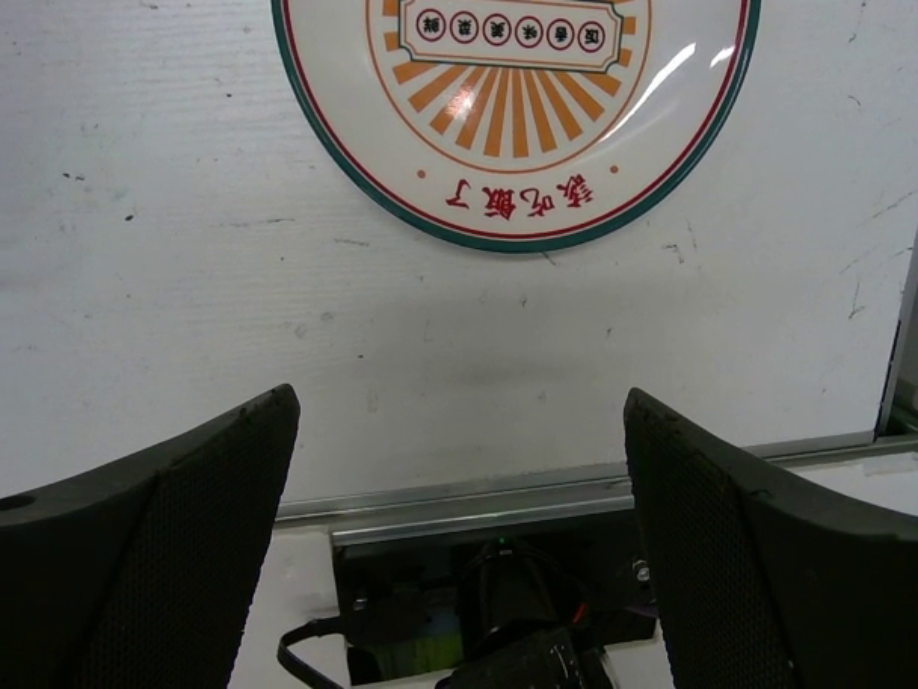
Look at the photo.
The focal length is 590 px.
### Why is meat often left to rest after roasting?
Resting lets the juices redistribute, so the meat stays moist when it's cut.

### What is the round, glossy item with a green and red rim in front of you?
A plate

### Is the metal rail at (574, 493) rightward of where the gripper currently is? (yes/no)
Yes.

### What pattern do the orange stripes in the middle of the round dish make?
Sunburst rays

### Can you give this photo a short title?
Decorated Plate Before an Open Gripper

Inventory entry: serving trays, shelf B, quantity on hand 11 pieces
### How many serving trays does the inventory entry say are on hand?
The entry lists 11 pieces on hand.

